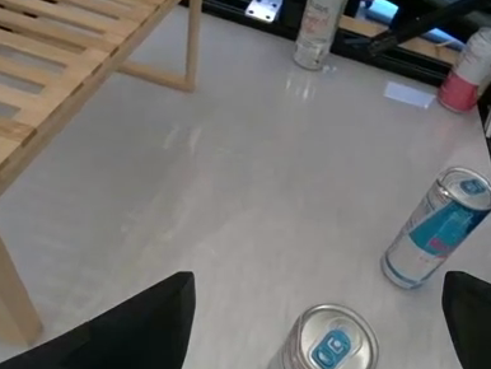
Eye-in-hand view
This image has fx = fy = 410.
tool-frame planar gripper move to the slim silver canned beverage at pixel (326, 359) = 0.017 m right, 0.096 m down
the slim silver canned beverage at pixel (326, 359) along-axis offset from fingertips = 0.090 m
